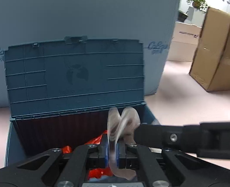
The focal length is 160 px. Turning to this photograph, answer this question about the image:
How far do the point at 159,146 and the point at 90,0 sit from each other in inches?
10.57

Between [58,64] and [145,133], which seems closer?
[145,133]

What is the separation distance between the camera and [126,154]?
3.86 inches

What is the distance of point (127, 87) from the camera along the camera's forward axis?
0.820 feet

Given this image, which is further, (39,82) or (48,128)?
(48,128)

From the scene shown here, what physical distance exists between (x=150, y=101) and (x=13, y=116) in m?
0.333

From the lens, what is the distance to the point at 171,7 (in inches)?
12.20

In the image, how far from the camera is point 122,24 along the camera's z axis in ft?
0.999

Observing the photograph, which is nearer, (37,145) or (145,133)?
(145,133)

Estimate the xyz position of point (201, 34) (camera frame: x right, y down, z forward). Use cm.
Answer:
(31.7, -21.9, 50.7)

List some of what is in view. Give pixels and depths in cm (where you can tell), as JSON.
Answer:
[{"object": "crumpled grey cloth", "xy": [123, 121]}, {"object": "tall blue panel", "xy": [70, 14], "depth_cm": 26.6}, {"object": "open blue storage box", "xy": [74, 75], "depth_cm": 22.0}, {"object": "cardboard carton", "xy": [228, 52], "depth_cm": 42.2}]

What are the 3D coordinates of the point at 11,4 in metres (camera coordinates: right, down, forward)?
(-0.186, -0.163, 0.217)

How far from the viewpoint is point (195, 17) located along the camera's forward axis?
2716mm

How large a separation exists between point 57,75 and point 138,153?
16.4 cm

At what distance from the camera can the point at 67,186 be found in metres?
0.057

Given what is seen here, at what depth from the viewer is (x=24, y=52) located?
189 millimetres

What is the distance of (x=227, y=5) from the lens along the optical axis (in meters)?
3.810

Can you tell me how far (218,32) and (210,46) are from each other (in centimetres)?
6.3
